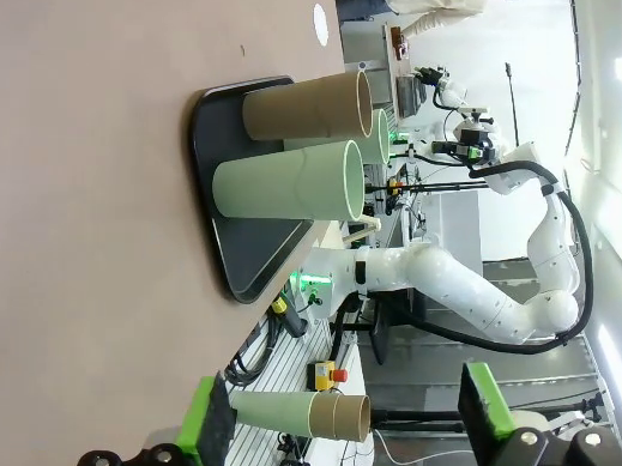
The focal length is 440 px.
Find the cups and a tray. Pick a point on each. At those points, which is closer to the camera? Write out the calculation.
Cups: pixel (288, 181), depth ≈ 42.8 cm
Tray: pixel (230, 259), depth ≈ 52.0 cm
Comparison: 42.8 < 52.0
Answer: cups
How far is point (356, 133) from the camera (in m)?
0.50
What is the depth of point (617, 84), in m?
2.76
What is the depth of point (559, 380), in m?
3.43
